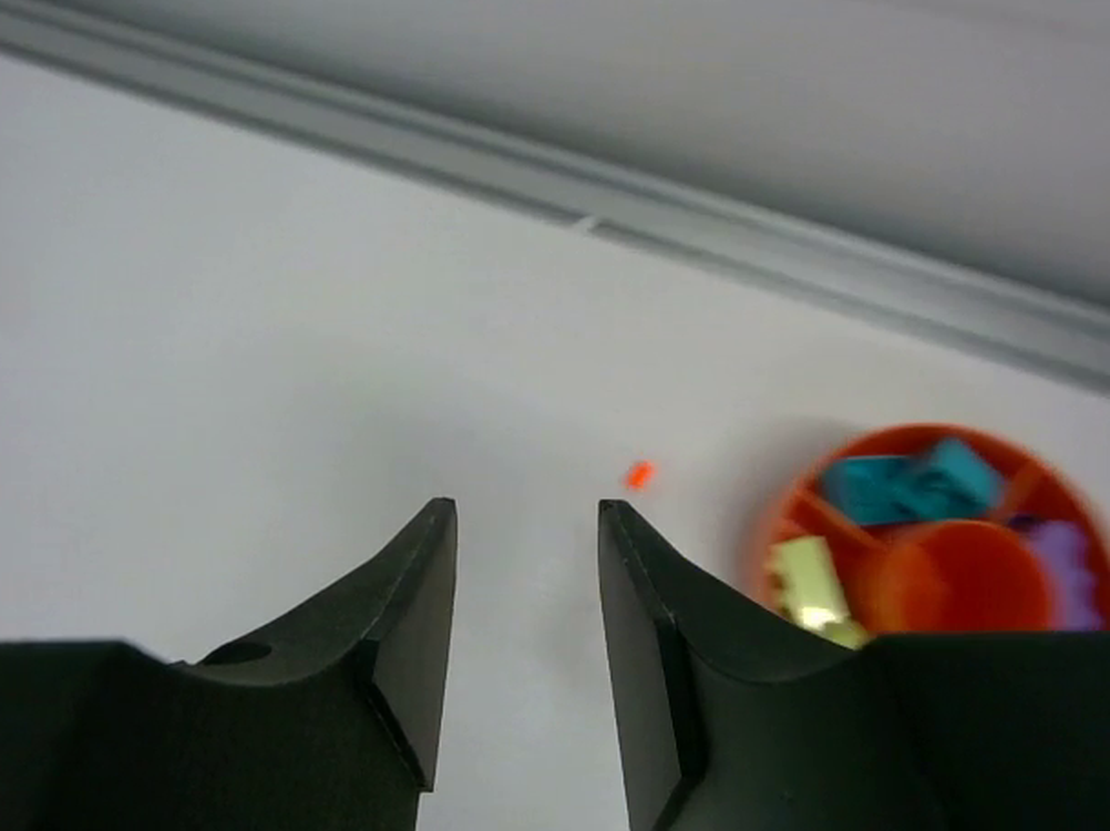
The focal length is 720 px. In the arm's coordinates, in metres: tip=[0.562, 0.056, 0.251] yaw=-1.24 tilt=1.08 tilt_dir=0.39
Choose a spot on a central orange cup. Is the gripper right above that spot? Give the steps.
Central orange cup: at (955, 584)
Spot straight below the gripper: (581, 548)
Offset right in the image: about 0.171 m
Offset up in the image: about -0.020 m
Image right, in the arm's axes = (cos(yaw), sin(yaw)) = (cos(-1.24), sin(-1.24)) = (0.325, -0.946)
Image up, in the arm's axes = (-sin(yaw), cos(yaw)) = (0.946, 0.325)
Move = offset right * image right + offset up * image up = 0.171 * (0.325, -0.946) + (-0.020) * (0.946, 0.325) = (0.037, -0.168) m
New position = tip + move = (0.562, 0.056) + (0.037, -0.168) = (0.599, -0.112) m
Length of the move = sqrt(0.037^2 + (-0.168)^2) = 0.172 m
Lined up (within 0.02 m)? 0.172 >= 0.02, so no
